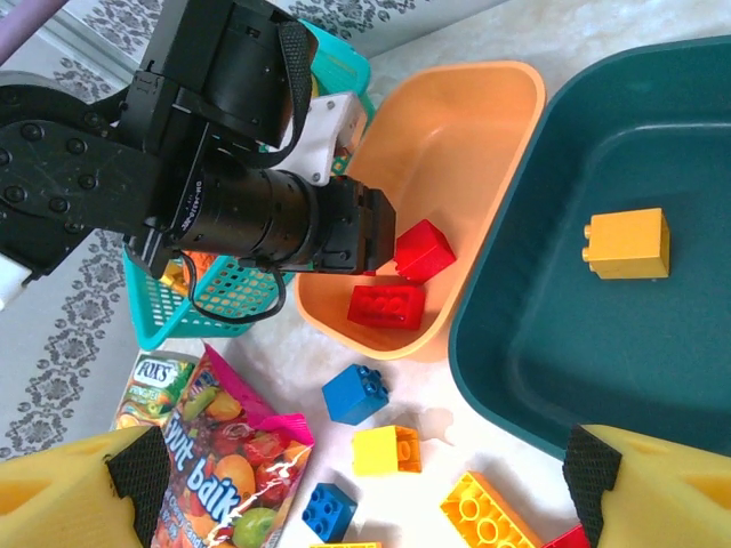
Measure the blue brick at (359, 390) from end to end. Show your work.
Real size: about 5.1 cm
Edge pixels: (329, 412), (380, 376)
Apparent size = sqrt((380 - 329)^2 + (412 - 376)^2) = 62 px
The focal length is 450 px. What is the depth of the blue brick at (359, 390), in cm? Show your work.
Depth = focal length * real size / apparent size = 450 * 5.1 / 62 = 37.0 cm
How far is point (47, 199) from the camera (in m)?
0.166
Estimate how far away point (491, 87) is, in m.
0.363
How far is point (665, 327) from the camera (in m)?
0.266
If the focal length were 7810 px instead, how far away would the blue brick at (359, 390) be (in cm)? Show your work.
Depth = focal length * real size / apparent size = 7810 * 5.1 / 62 = 642.4 cm
